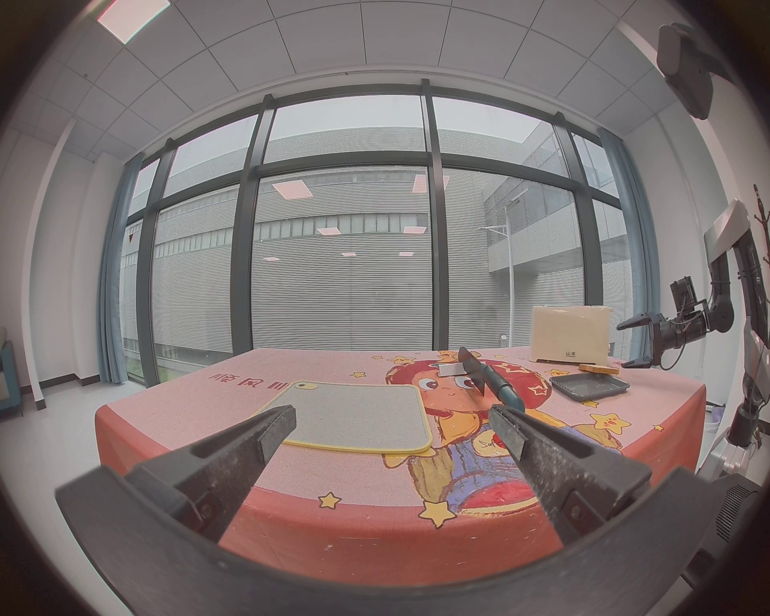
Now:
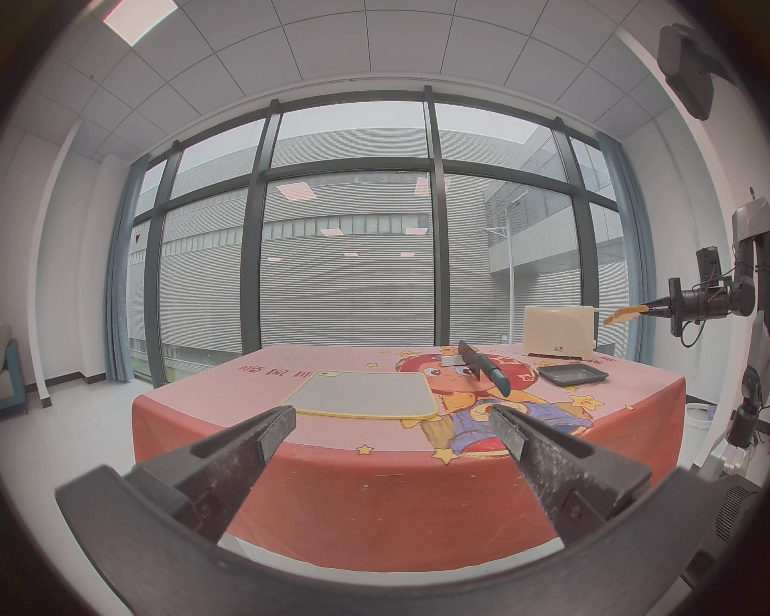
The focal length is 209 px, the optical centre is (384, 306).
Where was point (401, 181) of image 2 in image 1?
[399, 179]
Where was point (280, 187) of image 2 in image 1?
[276, 185]
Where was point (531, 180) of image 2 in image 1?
[532, 175]
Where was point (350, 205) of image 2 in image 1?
[344, 203]
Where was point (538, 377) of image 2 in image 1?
[551, 389]
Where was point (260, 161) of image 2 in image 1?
[252, 157]
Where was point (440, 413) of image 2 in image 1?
[435, 445]
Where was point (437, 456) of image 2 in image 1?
[426, 516]
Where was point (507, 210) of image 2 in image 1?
[507, 209]
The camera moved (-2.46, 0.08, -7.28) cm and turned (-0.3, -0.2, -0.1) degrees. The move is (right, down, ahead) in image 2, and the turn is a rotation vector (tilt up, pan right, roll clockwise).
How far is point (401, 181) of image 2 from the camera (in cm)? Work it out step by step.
In image 1: (399, 179)
Lens distortion: too large to triangulate
Estimated depth: about 149.9 cm
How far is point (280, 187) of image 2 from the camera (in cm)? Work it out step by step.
In image 1: (276, 185)
Lens distortion: too large to triangulate
Estimated depth: about 152.6 cm
